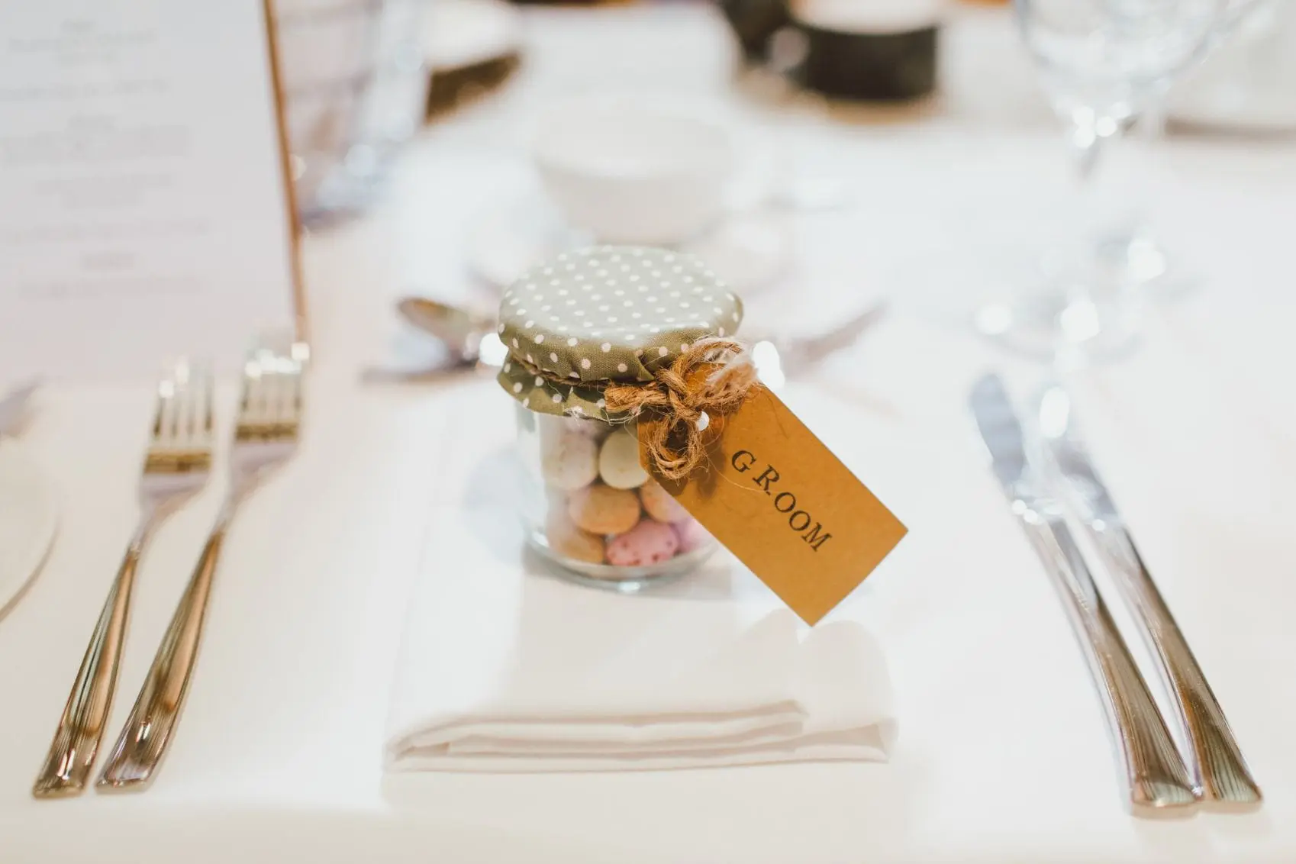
What's the distance from my viewpoint to the silver knife at (1085,615)?
Answer: 0.438 m
Say how far the silver knife at (1085,615) is from the folded white napkin at (617,668).
Answer: 0.139 m
Report the depth value at the folded white napkin at (617,668).
Answer: 0.407 m
Estimate depth: the fork at (185,623).
Answer: 0.432 m
Along the viewing direction, how far away is the jar of candy at (575,417)?
Answer: 0.409 m
In this picture, how far from the camera is the point at (668,427)?
Answer: 0.397 m
From the camera, how far is the point at (178,474)?
Answer: 0.493 m
